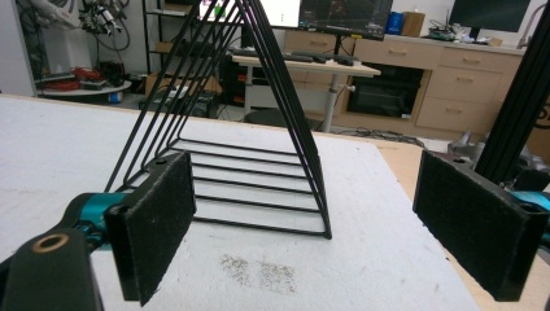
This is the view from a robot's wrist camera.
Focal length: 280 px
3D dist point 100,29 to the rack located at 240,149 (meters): 2.90
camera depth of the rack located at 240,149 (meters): 0.37
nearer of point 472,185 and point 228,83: point 472,185
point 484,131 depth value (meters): 2.61
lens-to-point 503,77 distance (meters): 2.42
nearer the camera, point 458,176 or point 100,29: point 458,176
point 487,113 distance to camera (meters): 2.54
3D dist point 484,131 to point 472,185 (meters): 3.17
